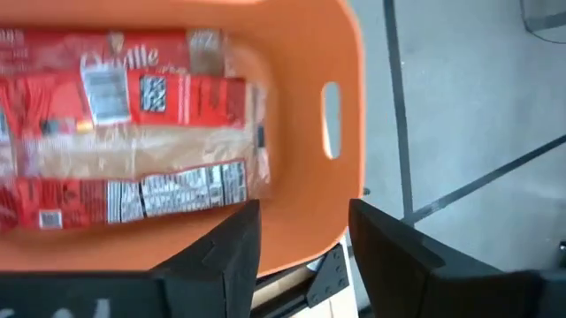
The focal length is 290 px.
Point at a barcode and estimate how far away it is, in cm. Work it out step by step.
Position in the image: (104, 80)
Opposite edges: (103, 68), (109, 124)
Span in pixels = sqrt((109 - 103)**2 + (124 - 68)**2) = 56 px
True span ~ 4.1 cm
Distance from the camera = focal length * true span / span in pixels = 290 * 4.1 / 56 = 21.2 cm
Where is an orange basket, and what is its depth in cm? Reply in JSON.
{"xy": [297, 34], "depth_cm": 22.4}
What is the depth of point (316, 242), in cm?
22.5
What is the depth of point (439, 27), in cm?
171.1
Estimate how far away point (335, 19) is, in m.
0.194
